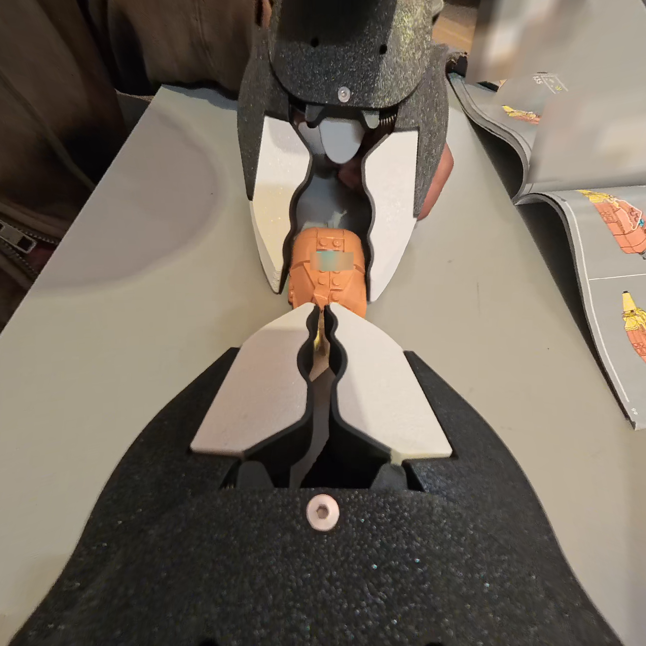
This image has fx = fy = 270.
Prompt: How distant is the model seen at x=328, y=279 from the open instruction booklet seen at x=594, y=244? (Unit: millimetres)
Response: 194 mm

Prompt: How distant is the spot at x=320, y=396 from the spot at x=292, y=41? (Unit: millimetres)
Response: 175 mm

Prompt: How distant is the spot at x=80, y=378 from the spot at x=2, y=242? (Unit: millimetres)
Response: 97 mm

